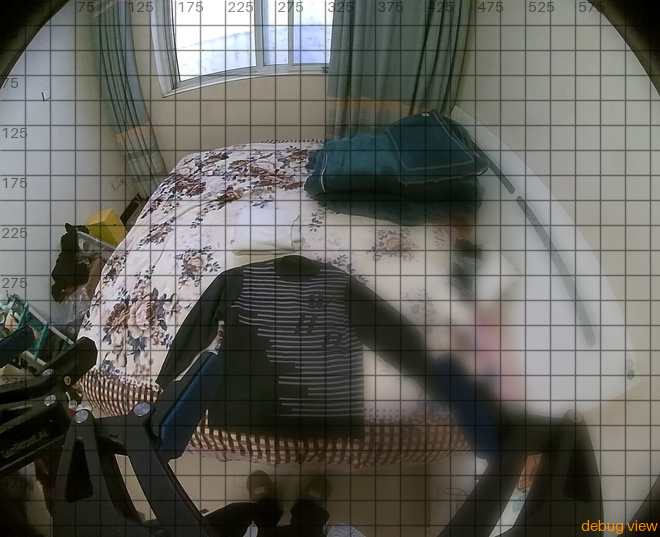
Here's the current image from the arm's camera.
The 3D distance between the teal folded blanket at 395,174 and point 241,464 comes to 1.414 m.
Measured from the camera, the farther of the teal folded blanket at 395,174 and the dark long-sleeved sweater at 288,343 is the teal folded blanket.
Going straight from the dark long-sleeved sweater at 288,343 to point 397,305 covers 0.396 m.
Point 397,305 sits 0.868 m from the camera.
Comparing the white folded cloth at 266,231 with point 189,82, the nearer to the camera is the white folded cloth at 266,231.
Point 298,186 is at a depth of 1.213 m.
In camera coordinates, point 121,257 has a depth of 0.940 m.
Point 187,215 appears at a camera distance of 1.096 m.
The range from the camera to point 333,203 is 1.103 m.
